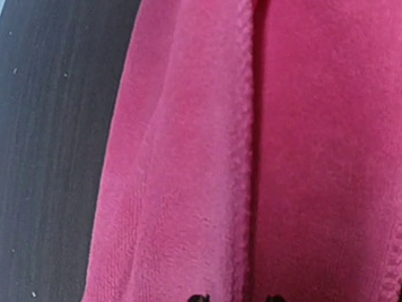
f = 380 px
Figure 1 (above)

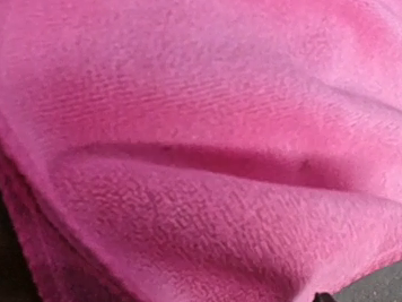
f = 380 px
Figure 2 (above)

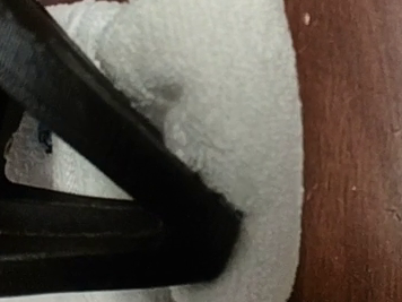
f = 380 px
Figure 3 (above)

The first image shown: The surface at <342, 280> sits 10.1 centimetres from the camera.
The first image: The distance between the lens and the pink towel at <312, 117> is 11.5 centimetres.
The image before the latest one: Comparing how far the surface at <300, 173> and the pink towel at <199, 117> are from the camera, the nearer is the pink towel at <199, 117>.
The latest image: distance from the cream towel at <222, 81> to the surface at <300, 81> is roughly 2.5 centimetres
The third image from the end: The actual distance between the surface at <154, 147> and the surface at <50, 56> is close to 19.1 centimetres.
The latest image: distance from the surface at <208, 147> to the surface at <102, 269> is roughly 3.6 centimetres
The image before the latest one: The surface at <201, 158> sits 10.6 centimetres from the camera.
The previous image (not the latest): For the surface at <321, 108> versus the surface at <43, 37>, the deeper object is the surface at <321, 108>.
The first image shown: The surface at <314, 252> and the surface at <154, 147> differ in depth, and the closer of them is the surface at <314, 252>.
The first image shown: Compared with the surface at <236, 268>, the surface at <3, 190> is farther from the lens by 19.6 centimetres.
